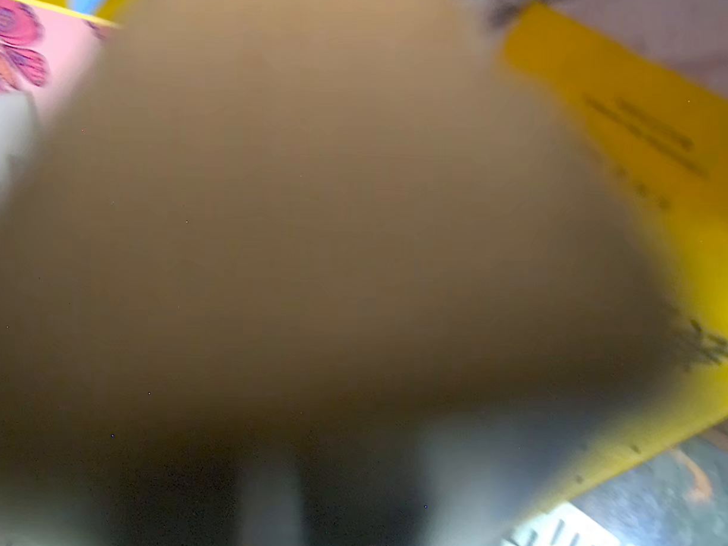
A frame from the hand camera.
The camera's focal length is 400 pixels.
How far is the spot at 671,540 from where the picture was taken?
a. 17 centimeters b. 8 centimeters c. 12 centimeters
a. 17 centimeters
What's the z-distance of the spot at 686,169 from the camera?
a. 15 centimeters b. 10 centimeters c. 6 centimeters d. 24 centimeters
a. 15 centimeters
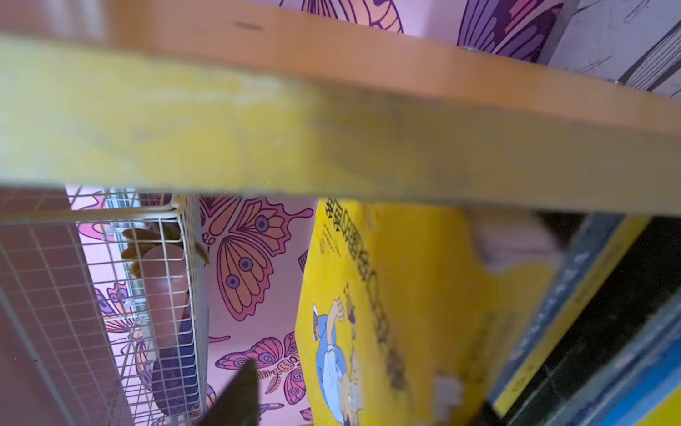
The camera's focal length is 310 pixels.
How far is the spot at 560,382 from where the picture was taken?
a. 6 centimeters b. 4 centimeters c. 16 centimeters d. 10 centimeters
d. 10 centimeters
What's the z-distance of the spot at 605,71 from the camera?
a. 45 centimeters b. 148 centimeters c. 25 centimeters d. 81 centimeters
c. 25 centimeters
